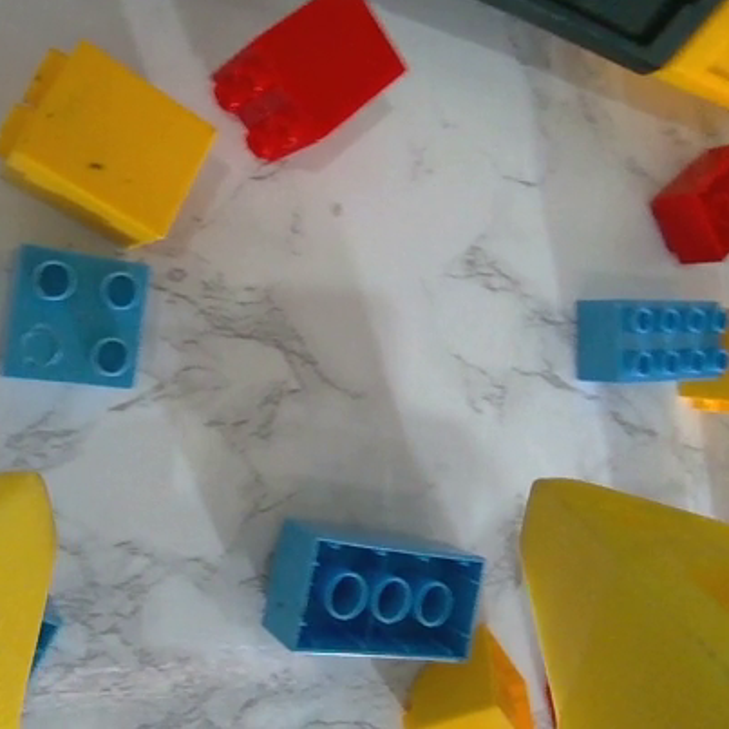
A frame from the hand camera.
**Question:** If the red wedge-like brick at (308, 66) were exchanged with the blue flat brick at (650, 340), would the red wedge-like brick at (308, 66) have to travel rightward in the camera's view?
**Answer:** yes

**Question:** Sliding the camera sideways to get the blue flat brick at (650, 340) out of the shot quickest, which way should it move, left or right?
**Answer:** left

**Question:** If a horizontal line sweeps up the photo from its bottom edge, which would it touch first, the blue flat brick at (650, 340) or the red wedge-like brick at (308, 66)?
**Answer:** the blue flat brick

